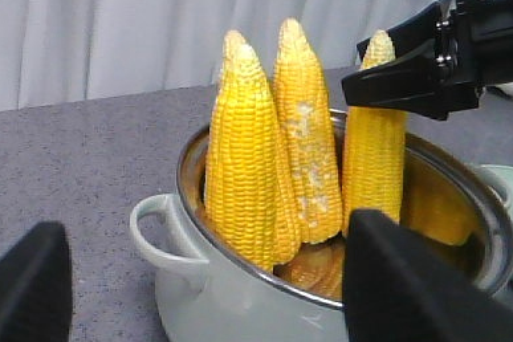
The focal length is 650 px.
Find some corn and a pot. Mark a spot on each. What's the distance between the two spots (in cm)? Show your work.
Corn: pixel (301, 92), depth: about 52.2 cm
Pot: pixel (263, 341), depth: about 39.4 cm
Offset across the image: about 15.6 cm
Depth offset = 52.2 - 39.4 = 12.8 cm
Distance = sqrt(offset across the image^2 + depth offset^2) = sqrt(15.6^2 + 12.8^2) = 20.2 cm
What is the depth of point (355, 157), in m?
0.521
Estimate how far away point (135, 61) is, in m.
0.827
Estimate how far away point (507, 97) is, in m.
0.994
